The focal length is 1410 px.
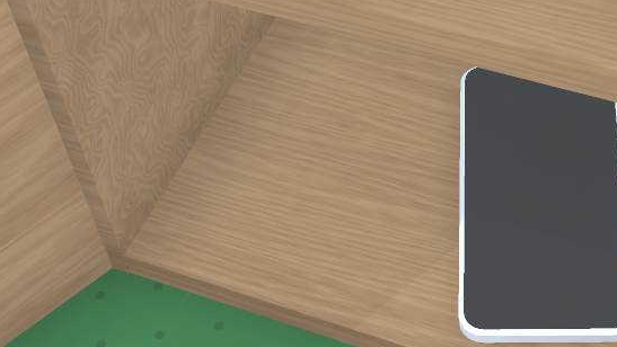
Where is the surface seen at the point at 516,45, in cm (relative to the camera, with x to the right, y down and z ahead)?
(5.7, -3.5, 38.9)

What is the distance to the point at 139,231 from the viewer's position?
59.7 centimetres

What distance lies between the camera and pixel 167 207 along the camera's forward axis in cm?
60.3

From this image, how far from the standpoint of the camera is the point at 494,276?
551mm

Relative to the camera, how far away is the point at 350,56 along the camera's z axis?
25.45 inches

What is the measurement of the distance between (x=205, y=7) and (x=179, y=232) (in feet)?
0.314

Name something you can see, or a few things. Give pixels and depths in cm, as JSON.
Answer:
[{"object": "phone", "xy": [541, 214], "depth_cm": 56.7}]

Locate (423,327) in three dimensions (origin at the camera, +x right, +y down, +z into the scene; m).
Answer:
(0.045, 0.060, 0.550)

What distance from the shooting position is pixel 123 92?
1.817 ft

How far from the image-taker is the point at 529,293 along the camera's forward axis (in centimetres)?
54.4

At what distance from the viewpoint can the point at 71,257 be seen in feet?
1.893

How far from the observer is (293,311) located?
0.563 metres
